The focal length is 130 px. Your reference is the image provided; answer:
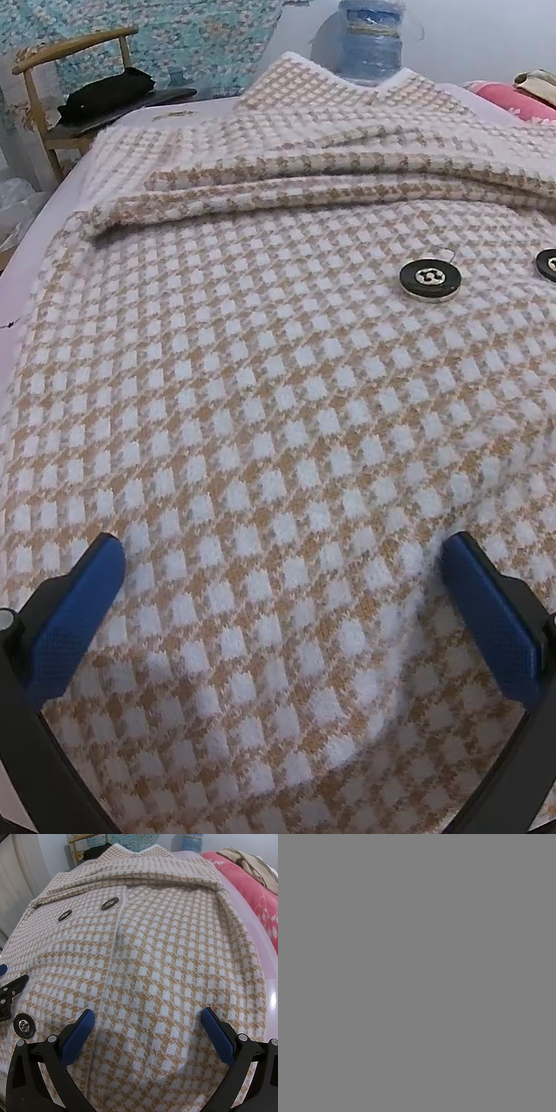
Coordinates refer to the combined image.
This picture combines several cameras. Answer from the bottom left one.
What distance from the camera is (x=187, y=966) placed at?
0.418ft

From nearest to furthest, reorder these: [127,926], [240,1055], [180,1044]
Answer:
[240,1055], [180,1044], [127,926]

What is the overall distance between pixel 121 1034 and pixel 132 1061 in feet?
0.08

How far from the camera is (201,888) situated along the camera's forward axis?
7.48 inches

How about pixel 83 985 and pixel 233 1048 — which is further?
pixel 83 985

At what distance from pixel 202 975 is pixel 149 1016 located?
0.217 ft

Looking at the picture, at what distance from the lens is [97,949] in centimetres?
13.9

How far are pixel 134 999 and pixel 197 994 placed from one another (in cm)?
6.0

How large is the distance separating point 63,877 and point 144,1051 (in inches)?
18.37

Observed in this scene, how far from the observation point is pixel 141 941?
0.438 ft

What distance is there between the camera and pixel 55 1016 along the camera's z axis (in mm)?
112

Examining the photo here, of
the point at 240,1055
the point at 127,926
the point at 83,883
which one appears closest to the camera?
the point at 240,1055

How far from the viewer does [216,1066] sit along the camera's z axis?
0.260 feet

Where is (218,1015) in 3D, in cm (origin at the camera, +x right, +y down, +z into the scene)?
(7.2, 3.9, 10.1)

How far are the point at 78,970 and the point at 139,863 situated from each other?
0.867ft

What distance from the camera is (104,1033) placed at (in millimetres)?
107

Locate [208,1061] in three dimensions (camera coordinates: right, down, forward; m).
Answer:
(0.060, 0.079, 0.086)

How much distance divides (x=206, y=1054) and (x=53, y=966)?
0.20m

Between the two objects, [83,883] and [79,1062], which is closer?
[79,1062]

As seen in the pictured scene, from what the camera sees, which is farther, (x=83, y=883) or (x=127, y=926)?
(x=83, y=883)

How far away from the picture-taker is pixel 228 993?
0.349 ft

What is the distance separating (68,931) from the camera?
0.16 meters

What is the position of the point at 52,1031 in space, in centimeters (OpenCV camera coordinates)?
(-9.2, 6.0, 10.8)
